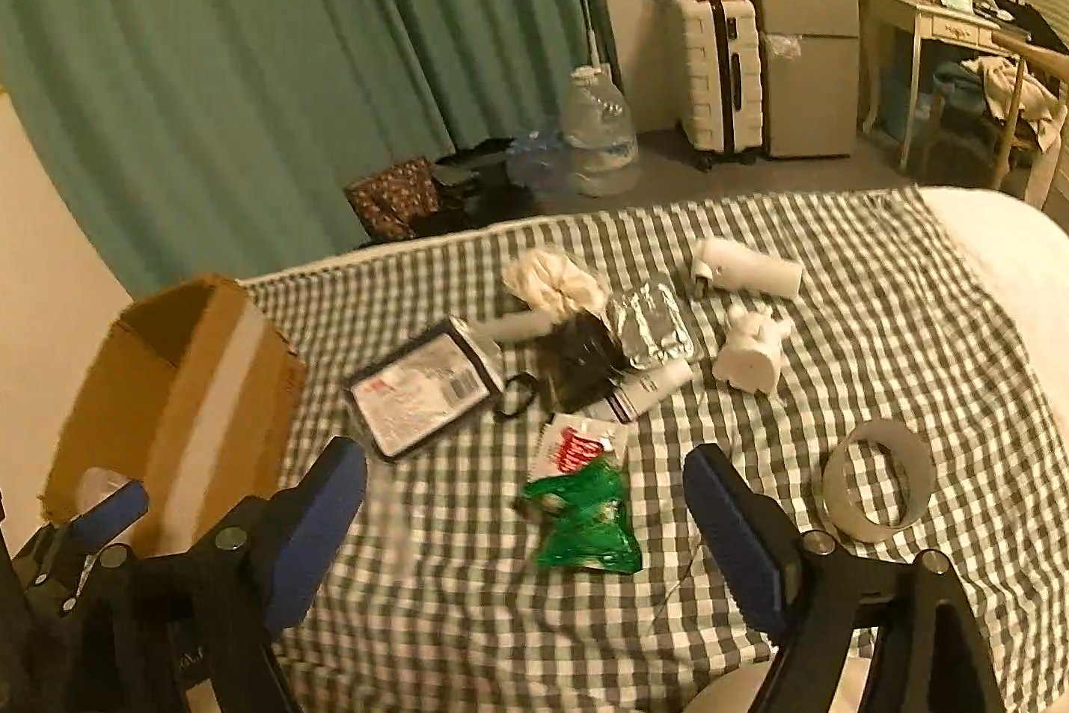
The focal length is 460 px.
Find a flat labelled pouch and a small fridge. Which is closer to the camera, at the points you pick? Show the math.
Flat labelled pouch: pixel (421, 397), depth ≈ 34.7 cm
Small fridge: pixel (812, 65), depth ≈ 113.3 cm
Depths: 34.7 < 113.3
Closer to the camera: flat labelled pouch
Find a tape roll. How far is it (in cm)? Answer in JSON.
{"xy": [879, 479], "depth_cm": 22.2}
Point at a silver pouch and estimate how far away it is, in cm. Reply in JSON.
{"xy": [650, 322], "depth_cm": 36.1}
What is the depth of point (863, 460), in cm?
23.4
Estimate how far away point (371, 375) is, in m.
0.35
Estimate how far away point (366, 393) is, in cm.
34.9
